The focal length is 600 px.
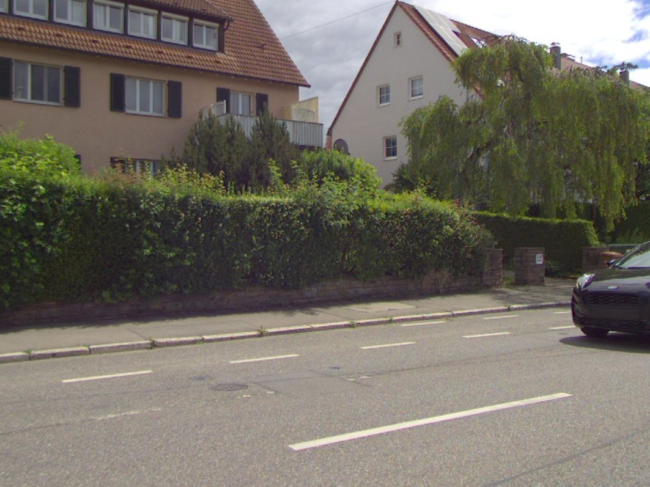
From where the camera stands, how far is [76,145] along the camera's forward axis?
1967 centimetres

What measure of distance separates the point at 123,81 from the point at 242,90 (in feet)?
16.1

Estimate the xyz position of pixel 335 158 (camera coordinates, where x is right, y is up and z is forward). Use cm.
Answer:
(28, 251, 1852)

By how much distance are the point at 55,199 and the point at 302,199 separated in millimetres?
4788

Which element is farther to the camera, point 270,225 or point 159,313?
point 270,225

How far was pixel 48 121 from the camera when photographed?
19.1 m

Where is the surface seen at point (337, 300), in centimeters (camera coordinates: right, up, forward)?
(23, -113, 1254)

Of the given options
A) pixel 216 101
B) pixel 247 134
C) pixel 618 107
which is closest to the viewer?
pixel 618 107

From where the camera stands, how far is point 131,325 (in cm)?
915

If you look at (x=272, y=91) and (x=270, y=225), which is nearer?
(x=270, y=225)

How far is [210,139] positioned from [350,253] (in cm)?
589

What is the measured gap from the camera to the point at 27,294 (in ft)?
29.8

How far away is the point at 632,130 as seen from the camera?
16.7m

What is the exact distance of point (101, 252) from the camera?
9735 mm

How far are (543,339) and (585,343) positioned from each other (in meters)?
0.67

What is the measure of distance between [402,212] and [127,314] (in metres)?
6.63

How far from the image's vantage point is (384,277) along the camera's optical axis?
1400 centimetres

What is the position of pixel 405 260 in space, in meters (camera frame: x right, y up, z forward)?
(1.83, -0.37, 14.21)

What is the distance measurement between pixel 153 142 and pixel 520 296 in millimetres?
13647

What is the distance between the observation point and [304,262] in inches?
487

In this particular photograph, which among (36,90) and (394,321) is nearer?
(394,321)

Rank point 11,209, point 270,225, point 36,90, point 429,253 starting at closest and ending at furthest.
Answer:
point 11,209 < point 270,225 < point 429,253 < point 36,90

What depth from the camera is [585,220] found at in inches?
818
